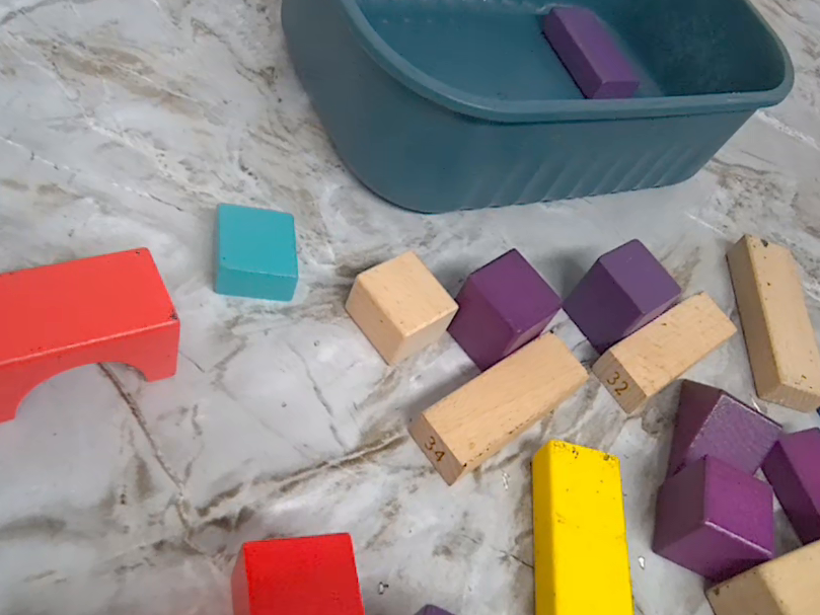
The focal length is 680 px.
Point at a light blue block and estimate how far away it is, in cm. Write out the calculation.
Location: (251, 233)
Edge pixels: (255, 297), (258, 209)
Size in pixels = √((258 − 255)² + (297 − 209)²) = 88 px
Actual size ≈ 3.1 cm
Depth = focal length × actual size ÷ size in pixels = 680 × 3.1 ÷ 88 = 24.0 cm
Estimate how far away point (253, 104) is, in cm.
29.5
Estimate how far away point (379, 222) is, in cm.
28.6
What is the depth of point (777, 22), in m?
0.528
